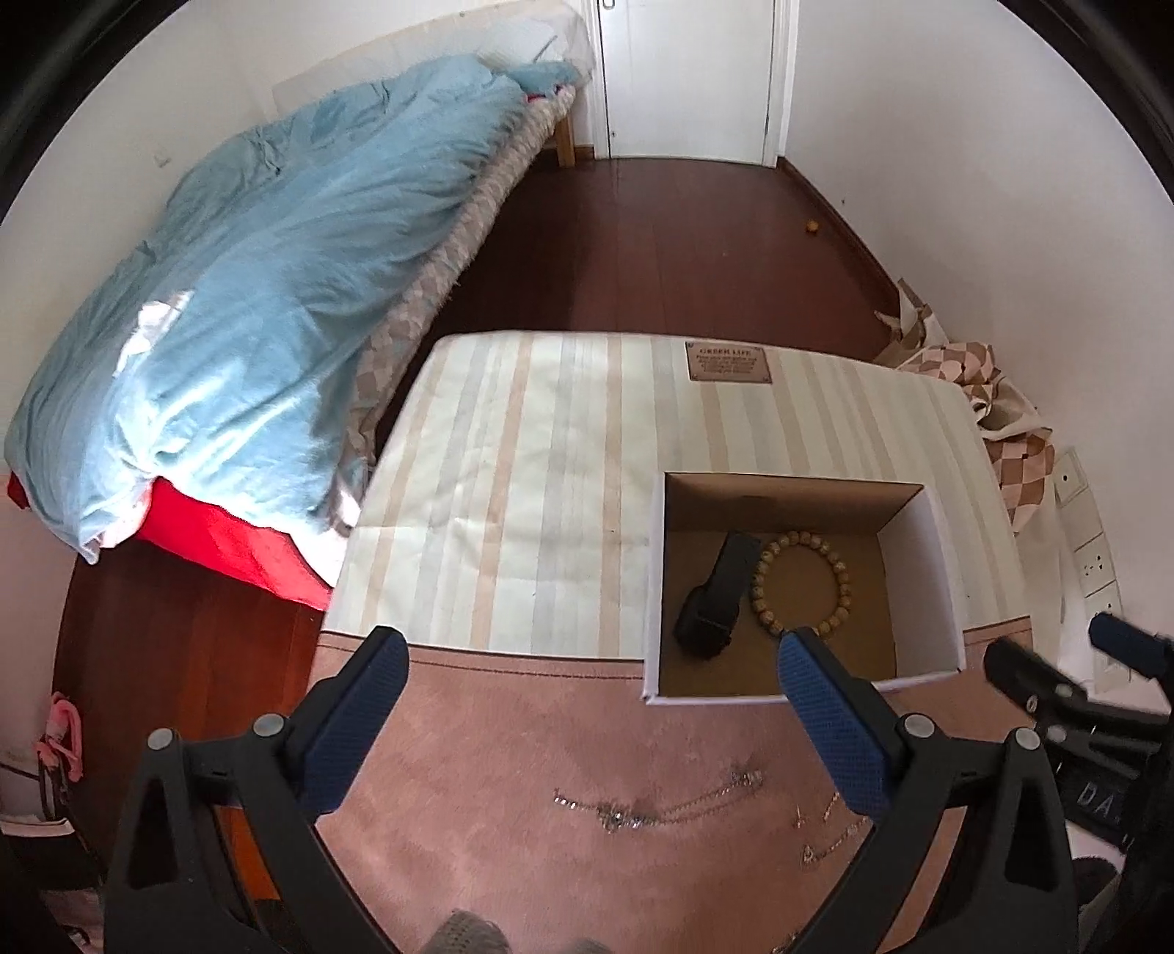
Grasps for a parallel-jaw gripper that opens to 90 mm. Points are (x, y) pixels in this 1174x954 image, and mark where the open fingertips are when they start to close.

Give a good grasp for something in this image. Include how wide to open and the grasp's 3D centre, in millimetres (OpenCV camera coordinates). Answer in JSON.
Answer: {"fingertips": [[676, 587], [757, 601]], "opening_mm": 49, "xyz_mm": [74, 56, 252]}

